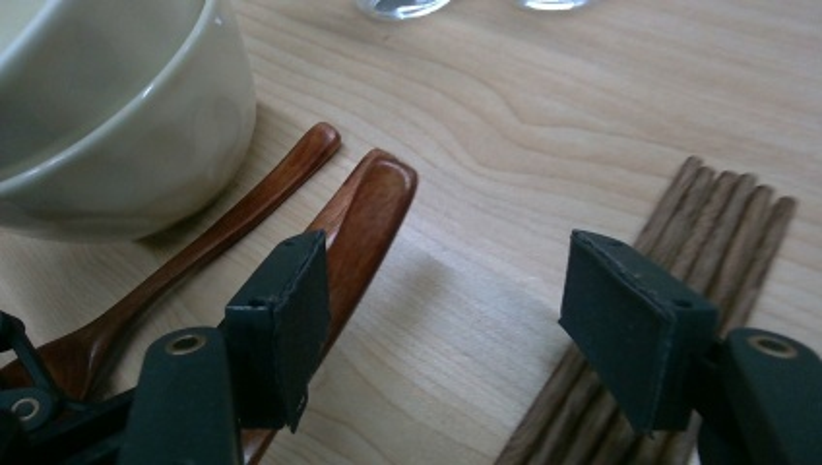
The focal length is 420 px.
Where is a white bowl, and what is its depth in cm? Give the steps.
Pixel: (132, 177)
Endpoints: (29, 234), (244, 50)
Apparent span = sqrt((244 - 29)^2 + (234 - 50)^2) = 283 px
True span ≈ 9.1 cm
Distance = focal length * true span / apparent span = 420 * 9.1 / 283 = 13.5 cm
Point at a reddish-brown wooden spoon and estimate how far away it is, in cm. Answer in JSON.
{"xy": [78, 355], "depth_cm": 14.1}
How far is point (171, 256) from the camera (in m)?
0.168
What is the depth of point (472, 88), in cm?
17.6
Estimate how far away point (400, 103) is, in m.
0.180
